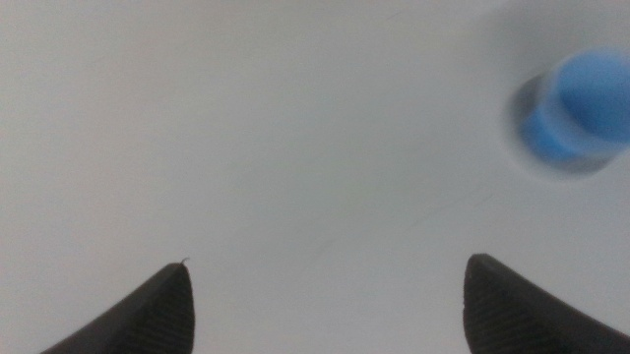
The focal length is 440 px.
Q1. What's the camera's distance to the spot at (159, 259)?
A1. Estimated at 37.2 cm.

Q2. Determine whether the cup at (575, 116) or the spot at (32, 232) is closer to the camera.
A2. That's the cup at (575, 116).

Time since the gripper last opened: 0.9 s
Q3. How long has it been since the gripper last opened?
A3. It has been 0.9 seconds since the gripper last opened.

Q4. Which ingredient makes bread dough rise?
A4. Yeast, usually.

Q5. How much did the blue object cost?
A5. Can't tell from the photo.

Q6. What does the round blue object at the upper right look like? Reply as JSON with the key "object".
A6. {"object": "cup"}

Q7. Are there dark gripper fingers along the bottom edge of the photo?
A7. Yes, two dark fingers show at the bottom edge.

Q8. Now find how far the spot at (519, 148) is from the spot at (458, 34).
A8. 10.7 cm or so.

